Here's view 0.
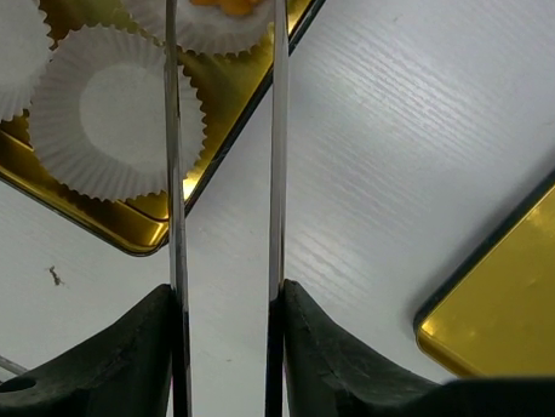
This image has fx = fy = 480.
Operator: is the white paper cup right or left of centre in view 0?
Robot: left
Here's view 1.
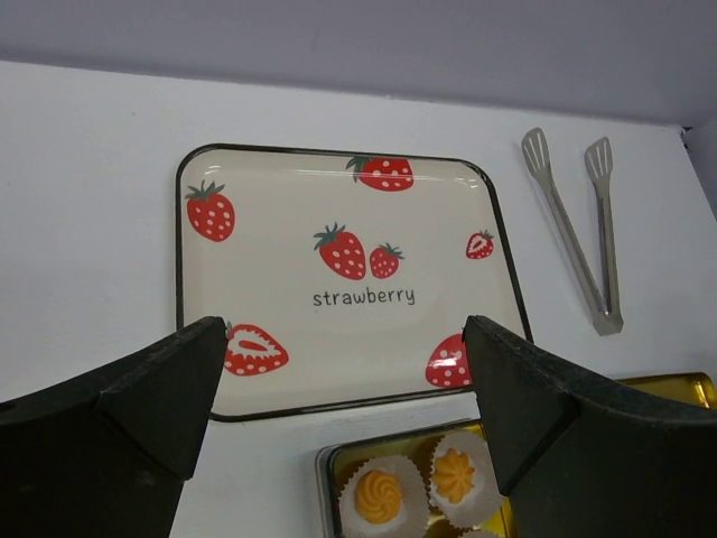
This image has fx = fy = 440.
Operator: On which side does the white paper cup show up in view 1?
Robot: right
